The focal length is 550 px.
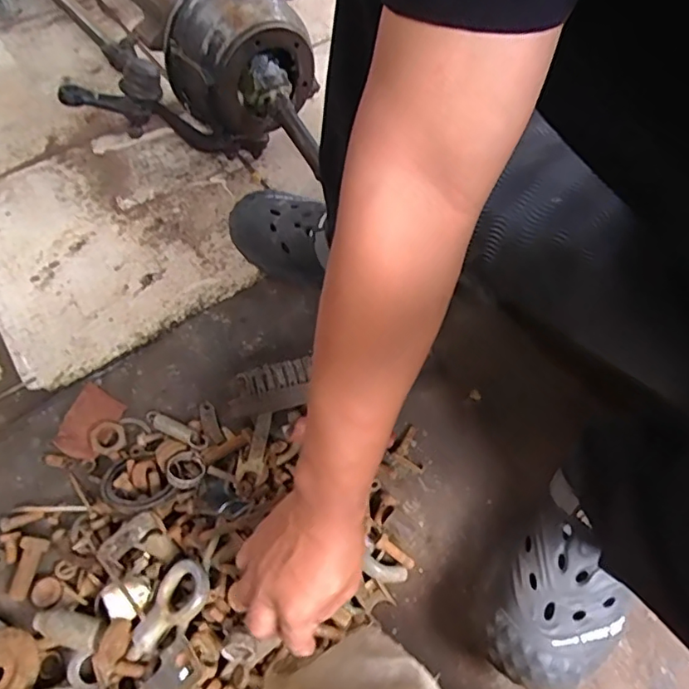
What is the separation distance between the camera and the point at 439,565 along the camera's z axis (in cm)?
52.1

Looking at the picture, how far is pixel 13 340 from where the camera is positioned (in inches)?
25.93

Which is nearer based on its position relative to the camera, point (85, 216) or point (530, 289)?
point (530, 289)

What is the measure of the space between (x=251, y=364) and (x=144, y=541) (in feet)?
0.70

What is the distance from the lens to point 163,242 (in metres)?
0.74

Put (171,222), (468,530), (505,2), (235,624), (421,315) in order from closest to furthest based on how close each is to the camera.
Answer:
(505,2), (421,315), (235,624), (468,530), (171,222)

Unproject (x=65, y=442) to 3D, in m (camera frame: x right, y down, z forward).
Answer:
(-0.285, 0.100, 0.559)

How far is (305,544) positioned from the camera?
0.37 metres

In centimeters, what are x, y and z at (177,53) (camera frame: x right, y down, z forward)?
(-20.2, -35.2, 66.0)

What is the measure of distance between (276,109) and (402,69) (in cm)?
48.1

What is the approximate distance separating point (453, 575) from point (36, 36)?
40.52 inches

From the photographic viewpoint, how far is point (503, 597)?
1.511ft

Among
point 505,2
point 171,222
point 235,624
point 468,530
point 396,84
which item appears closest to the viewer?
point 505,2

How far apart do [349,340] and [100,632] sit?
341 millimetres

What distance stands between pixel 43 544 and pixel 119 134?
60.9 centimetres

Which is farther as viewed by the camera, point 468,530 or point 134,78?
point 134,78

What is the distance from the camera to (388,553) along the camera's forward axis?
0.51 meters

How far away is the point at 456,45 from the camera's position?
0.24 meters

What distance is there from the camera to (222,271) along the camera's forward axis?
0.72 metres

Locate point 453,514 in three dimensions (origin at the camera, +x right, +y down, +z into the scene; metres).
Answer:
(0.110, 0.170, 0.548)

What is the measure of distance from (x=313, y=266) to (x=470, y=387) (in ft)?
0.73

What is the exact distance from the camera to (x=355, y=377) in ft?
1.10

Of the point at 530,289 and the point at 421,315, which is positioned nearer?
the point at 421,315
